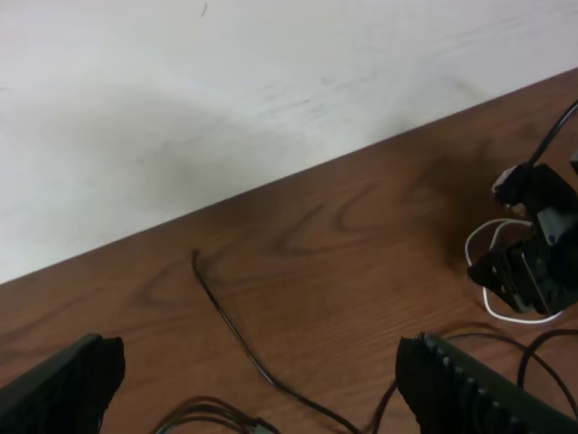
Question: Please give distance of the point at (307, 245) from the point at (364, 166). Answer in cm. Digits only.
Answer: 15.7

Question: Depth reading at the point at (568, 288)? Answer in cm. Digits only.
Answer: 36.1

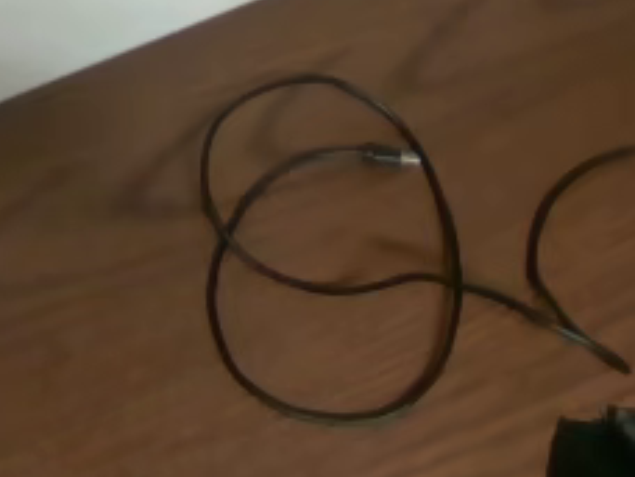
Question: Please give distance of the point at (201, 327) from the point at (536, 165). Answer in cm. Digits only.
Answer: 23.7

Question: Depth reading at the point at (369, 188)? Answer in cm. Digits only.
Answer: 57.4

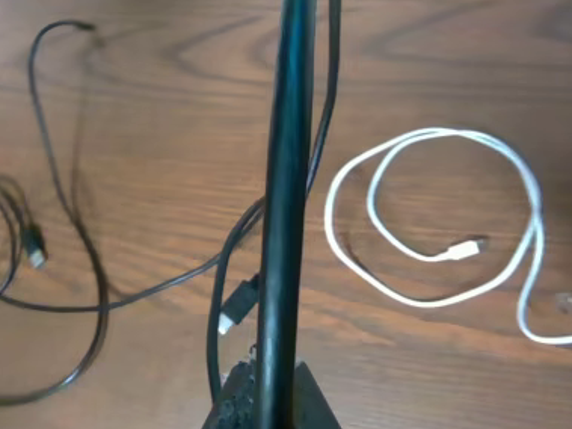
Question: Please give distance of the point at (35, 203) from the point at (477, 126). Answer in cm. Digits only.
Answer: 41.2

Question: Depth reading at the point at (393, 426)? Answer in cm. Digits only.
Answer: 32.7

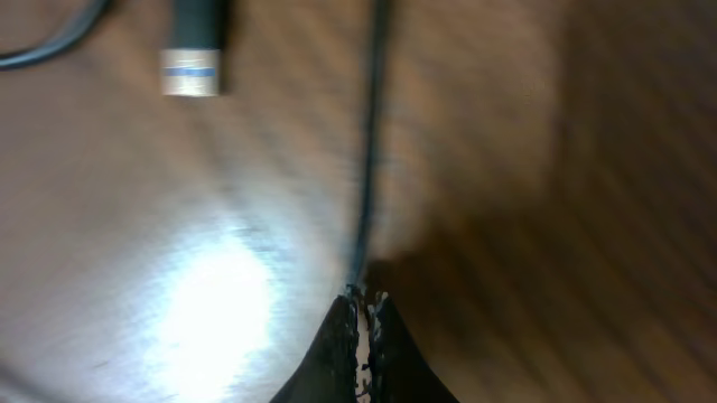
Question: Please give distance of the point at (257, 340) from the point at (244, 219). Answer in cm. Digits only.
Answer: 3.9

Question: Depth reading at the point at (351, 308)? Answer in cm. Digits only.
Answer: 8.8

